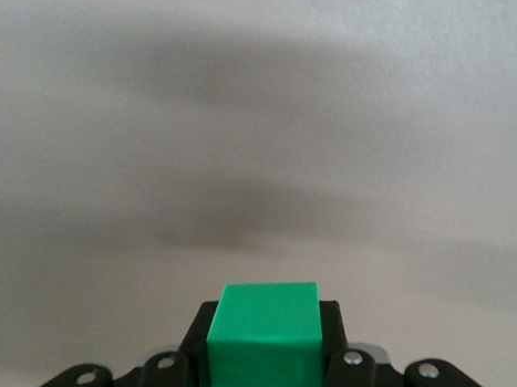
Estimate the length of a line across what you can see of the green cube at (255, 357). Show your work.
Physical span ~ 3.3 cm
Endpoints: (207, 358), (321, 356)
Span in the image = sqrt((321 - 207)**2 + (358 - 356)**2) = 114 px
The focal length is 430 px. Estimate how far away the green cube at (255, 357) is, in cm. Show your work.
Distance from the camera = focal length * physical span / span in the image = 430 * 3.3 / 114 = 12.4 cm
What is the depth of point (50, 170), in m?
0.27
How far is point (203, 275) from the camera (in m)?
0.28
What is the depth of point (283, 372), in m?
0.12
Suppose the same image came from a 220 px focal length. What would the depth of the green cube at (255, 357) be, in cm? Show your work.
Distance from the camera = focal length * physical span / span in the image = 220 * 3.3 / 114 = 6.4 cm
